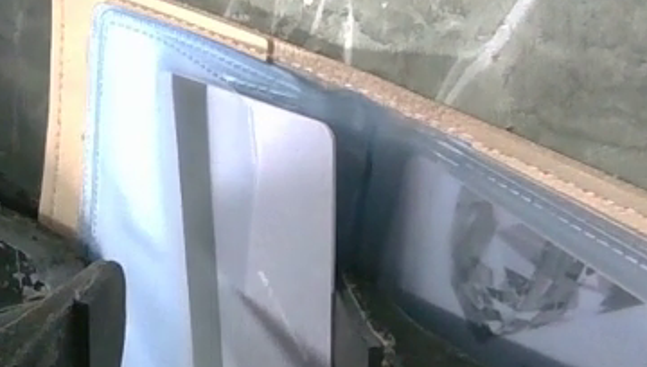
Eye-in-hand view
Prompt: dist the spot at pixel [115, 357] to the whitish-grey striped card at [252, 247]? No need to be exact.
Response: about 3 centimetres

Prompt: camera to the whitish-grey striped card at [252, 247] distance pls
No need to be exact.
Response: about 15 centimetres

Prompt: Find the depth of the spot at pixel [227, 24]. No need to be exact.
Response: about 15 centimetres

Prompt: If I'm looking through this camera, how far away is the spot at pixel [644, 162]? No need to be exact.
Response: about 11 centimetres

